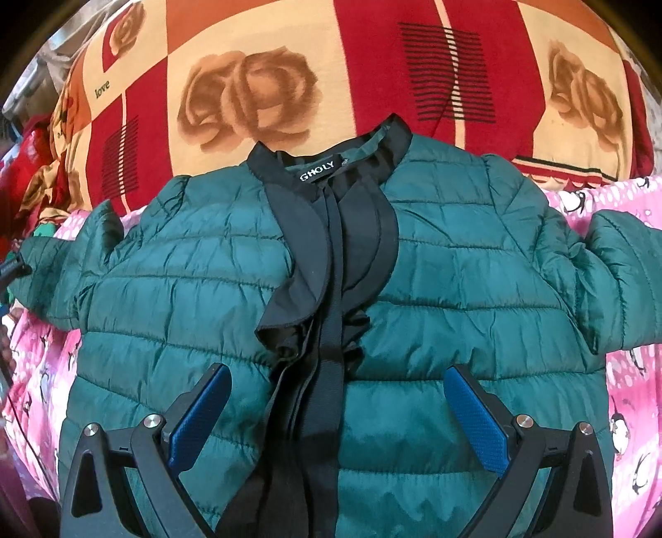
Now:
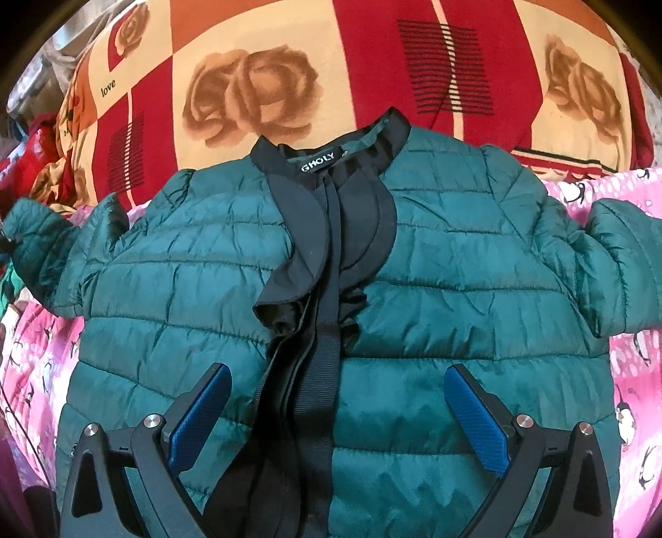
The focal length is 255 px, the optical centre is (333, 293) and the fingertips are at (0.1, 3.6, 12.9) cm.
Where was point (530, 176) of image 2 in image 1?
[531, 187]
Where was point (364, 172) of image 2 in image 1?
[364, 184]
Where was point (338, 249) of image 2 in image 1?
[340, 267]
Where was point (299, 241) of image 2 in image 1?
[300, 258]
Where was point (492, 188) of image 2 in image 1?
[493, 200]
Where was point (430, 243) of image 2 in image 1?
[432, 261]
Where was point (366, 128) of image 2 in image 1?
[366, 135]
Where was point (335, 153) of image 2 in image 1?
[334, 161]
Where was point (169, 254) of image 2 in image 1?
[165, 269]
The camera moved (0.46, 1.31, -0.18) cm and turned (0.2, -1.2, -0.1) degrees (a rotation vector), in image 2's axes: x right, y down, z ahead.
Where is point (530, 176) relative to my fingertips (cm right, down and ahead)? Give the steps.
Same point in image 1: (531, 187)
Lens distortion: too large to triangulate
Estimated depth ≈ 18.4 cm
Right of the camera ≈ 20.3 cm
Down from the camera ≈ -12.1 cm
Offset = (right, down, depth) - fingertips = (20.3, -12.1, 18.4) - (0.1, 3.6, 12.9) = (20.2, -15.7, 5.5) cm
Between the fingers? no
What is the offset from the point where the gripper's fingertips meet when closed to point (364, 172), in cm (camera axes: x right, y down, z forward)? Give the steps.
Same point in image 1: (364, 184)
Lens distortion: too large to triangulate
Estimated depth ≈ 21.4 cm
Right of the camera ≈ 2.8 cm
Down from the camera ≈ -11.0 cm
Offset = (right, down, depth) - fingertips = (2.8, -11.0, 21.4) - (0.1, 3.6, 12.9) = (2.7, -14.6, 8.5) cm
Between the fingers? no
